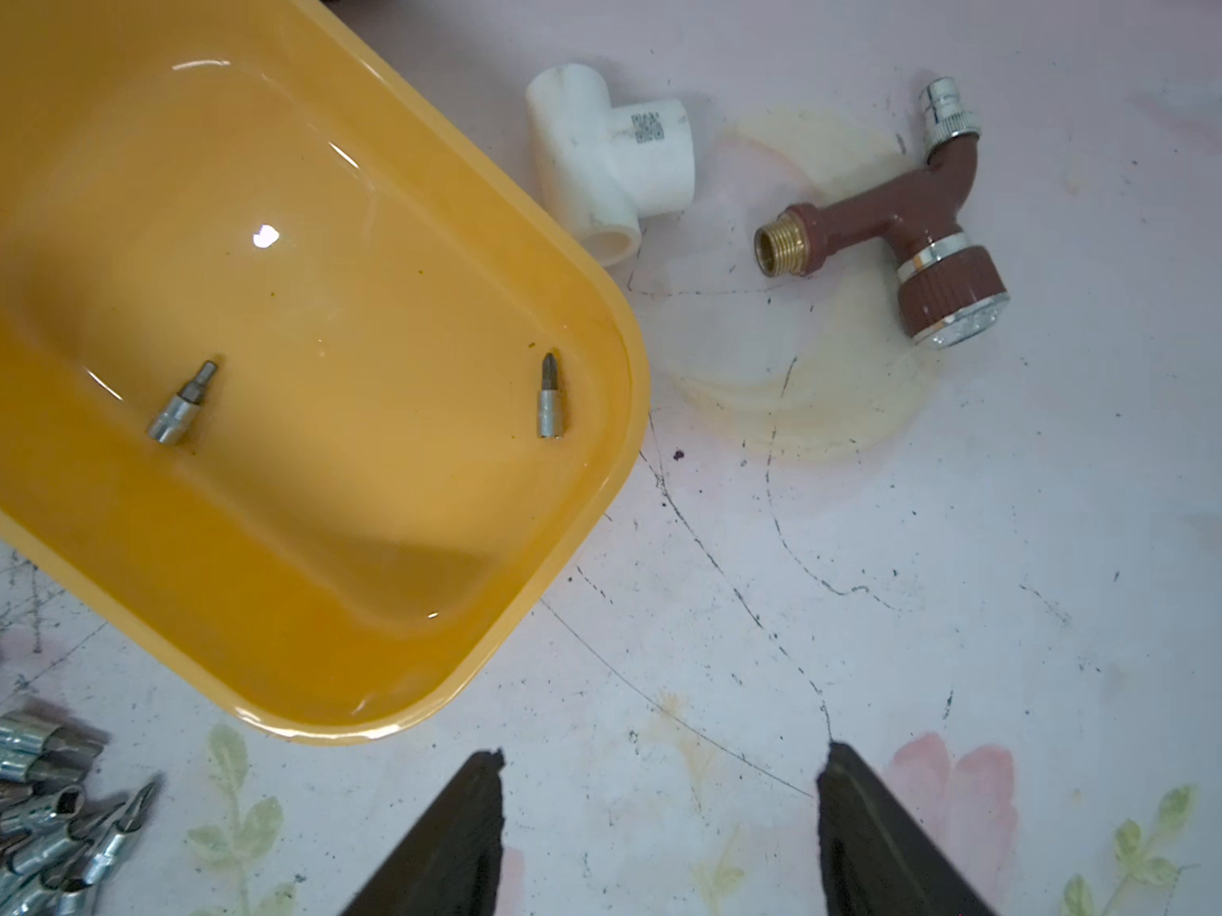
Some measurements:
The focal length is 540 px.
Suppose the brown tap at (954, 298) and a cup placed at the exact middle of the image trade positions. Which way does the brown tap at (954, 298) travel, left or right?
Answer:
left
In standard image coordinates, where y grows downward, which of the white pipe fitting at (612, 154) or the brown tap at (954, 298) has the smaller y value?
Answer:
the white pipe fitting
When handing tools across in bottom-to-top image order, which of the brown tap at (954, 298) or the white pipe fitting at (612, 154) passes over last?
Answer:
the white pipe fitting
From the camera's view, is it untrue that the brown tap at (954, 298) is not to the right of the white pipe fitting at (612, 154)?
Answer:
yes
